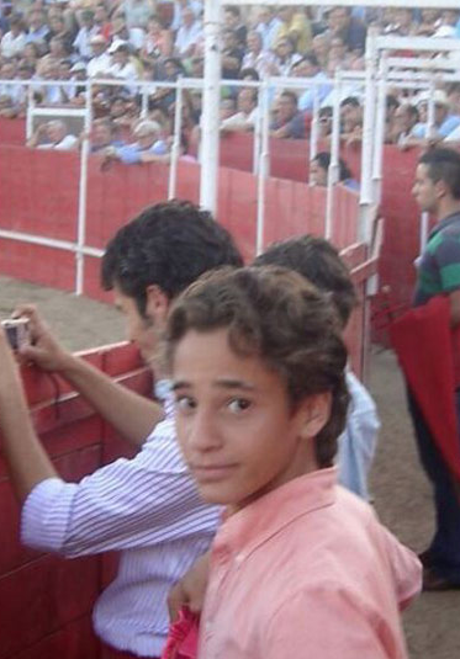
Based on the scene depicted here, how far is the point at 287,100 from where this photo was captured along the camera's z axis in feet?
38.1

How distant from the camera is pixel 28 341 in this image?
212 centimetres

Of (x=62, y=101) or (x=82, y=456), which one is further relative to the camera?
(x=62, y=101)

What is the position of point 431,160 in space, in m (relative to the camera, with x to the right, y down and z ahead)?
(0.68, -0.57, 4.64)

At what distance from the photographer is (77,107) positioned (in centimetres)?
1364

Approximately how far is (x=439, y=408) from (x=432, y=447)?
6.9 inches

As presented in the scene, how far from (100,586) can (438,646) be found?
1.75 meters

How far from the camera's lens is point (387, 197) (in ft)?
30.4

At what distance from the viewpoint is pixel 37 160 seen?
39.4 ft

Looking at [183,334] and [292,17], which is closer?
[183,334]

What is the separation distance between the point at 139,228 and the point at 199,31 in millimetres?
14172

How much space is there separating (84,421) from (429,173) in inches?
98.5

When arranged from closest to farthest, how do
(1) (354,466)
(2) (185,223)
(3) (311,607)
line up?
(3) (311,607)
(2) (185,223)
(1) (354,466)

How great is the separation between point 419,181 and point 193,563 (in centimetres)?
294

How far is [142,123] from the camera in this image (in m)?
10.9

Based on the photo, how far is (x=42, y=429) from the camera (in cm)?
222

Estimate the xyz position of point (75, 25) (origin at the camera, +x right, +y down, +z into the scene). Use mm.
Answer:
(-2030, -4011, 18011)

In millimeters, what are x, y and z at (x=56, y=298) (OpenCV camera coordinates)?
(-1429, -253, 11211)

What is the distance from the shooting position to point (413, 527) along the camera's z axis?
5.10m

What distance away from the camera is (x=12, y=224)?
12.5m

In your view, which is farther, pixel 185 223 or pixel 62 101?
pixel 62 101

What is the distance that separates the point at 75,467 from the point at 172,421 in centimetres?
56

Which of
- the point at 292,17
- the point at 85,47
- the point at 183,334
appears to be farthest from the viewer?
the point at 85,47
